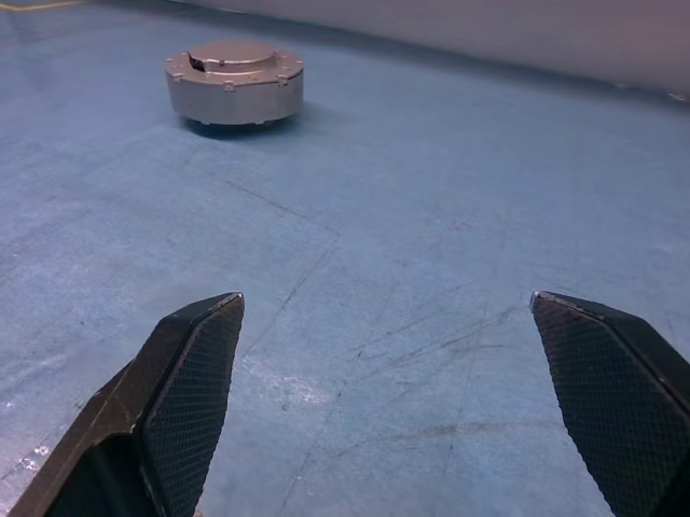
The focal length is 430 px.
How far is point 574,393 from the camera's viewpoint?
8.5 centimetres

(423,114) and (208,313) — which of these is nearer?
(208,313)

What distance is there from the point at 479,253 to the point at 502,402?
0.277 feet

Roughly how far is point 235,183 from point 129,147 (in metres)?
0.085

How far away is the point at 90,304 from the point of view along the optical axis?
0.554 feet

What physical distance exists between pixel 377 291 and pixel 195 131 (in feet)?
0.631

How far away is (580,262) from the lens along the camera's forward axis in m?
0.211

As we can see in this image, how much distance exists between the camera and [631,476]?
6.8 cm

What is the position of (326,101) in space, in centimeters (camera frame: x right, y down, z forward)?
(-1.3, -13.2, 35.6)

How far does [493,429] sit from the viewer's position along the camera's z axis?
0.139 meters

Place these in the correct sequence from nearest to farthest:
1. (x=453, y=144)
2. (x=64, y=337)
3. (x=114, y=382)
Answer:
(x=114, y=382)
(x=64, y=337)
(x=453, y=144)

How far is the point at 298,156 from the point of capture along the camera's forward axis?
27.9 cm

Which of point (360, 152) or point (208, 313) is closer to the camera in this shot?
point (208, 313)

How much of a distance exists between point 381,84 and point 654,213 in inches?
9.95

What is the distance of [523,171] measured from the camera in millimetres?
283

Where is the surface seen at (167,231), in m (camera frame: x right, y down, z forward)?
(-0.086, -0.014, 0.209)

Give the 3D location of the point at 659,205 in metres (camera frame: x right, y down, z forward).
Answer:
(0.196, -0.033, 0.259)

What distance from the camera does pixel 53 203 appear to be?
22.0 centimetres

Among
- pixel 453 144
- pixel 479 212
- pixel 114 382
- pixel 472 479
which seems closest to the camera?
pixel 114 382

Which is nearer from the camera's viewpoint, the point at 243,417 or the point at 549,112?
the point at 243,417

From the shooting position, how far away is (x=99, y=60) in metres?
0.407

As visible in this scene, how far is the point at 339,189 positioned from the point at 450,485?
170 millimetres

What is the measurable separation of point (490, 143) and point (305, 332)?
0.225 metres
